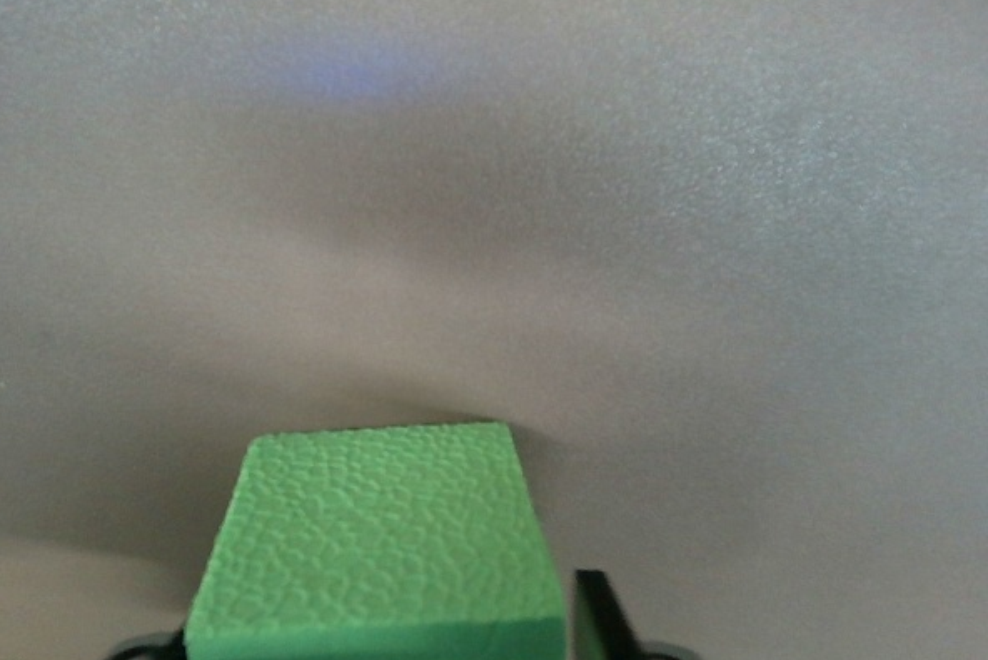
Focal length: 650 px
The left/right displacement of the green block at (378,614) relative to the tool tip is 0.2 cm left.
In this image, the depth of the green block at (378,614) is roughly 9.8 cm.
